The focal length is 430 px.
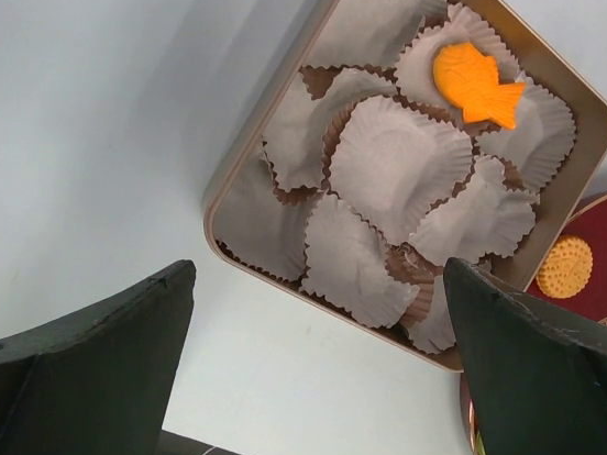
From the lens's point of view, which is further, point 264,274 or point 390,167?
point 390,167

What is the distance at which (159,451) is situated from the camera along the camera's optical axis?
0.278 metres

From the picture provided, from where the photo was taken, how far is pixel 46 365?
0.073 meters

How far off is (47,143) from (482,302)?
221 mm

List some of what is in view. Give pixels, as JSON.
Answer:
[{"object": "box", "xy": [233, 186]}]

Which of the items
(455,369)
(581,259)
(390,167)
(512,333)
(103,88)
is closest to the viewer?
(512,333)

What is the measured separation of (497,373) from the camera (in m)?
0.103

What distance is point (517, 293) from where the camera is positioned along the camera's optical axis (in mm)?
106

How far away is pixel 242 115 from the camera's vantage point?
0.246m

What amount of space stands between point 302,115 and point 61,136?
127 millimetres

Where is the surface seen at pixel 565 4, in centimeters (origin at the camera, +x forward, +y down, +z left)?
(28.1, -15.3, -18.0)

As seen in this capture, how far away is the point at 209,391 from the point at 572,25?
348 mm

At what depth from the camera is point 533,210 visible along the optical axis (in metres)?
0.272

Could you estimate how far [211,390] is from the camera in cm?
27.6

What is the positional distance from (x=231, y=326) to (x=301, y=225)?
8.1 centimetres

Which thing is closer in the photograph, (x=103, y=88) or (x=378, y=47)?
(x=103, y=88)

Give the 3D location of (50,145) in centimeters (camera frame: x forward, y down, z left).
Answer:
(22.6, -4.2, 13.1)

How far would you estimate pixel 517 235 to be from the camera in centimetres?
26.8
